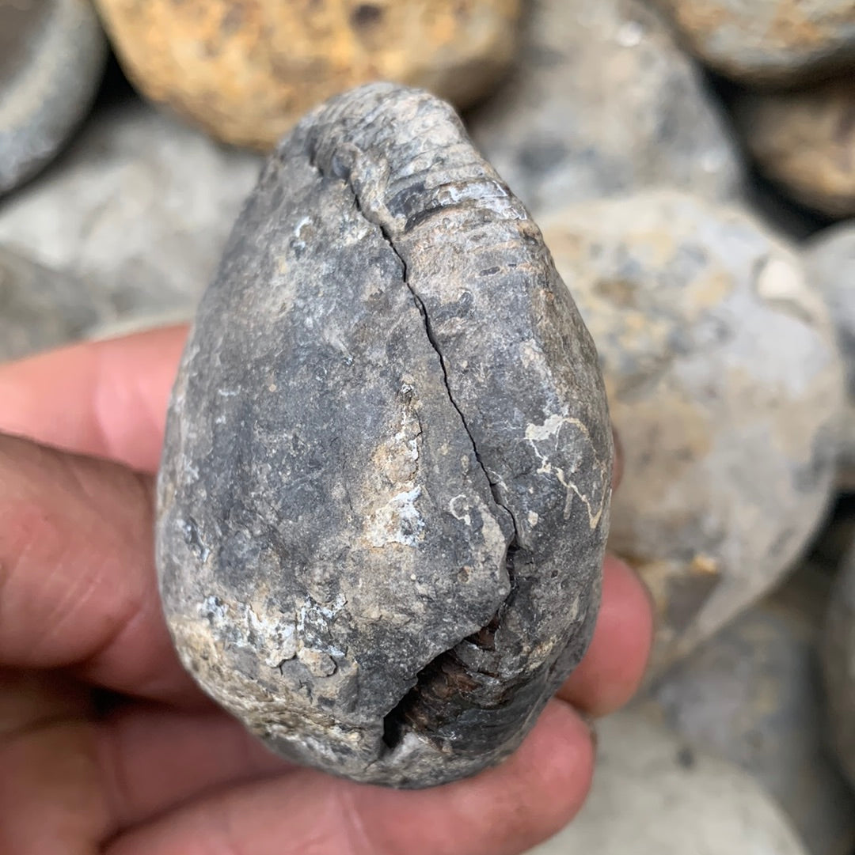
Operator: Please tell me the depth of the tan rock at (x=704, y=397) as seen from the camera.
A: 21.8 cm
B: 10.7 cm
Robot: A
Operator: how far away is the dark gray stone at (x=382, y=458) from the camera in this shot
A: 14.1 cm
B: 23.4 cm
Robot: A
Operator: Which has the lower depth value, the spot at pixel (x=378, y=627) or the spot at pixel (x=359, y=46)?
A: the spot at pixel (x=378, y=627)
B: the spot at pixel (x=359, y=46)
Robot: A
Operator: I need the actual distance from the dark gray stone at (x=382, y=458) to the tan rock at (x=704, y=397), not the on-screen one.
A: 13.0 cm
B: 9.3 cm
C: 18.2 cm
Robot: B
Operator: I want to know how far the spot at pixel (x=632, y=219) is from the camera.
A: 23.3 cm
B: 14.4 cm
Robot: A
